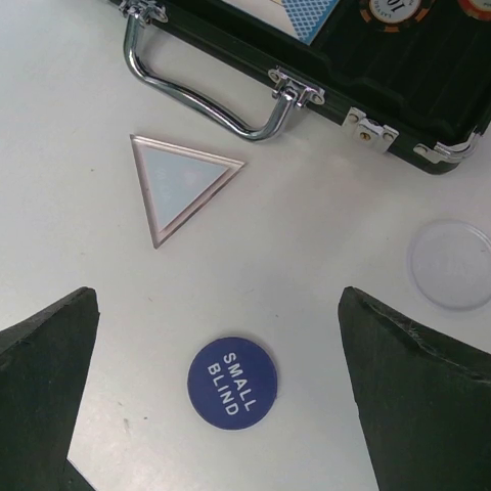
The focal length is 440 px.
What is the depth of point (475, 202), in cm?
25.0
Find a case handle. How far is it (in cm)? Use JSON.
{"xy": [297, 92], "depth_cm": 23.7}
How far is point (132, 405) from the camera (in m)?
0.24
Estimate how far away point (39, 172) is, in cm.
26.8
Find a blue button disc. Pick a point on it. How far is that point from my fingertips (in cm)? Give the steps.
Where the fingertips would meet: pixel (218, 295), depth ≈ 14.9 cm
Blue button disc: pixel (233, 372), depth ≈ 23.5 cm
Ahead = object depth - fingertip depth = 23.5 - 14.9 = 8.6 cm
Right of the fingertips ≈ 0.7 cm
Down from the fingertips ≈ 5.1 cm
Total distance = √(ahead² + right² + down²) = √(8.6² + 0.7² + 5.1²) = 10.0 cm
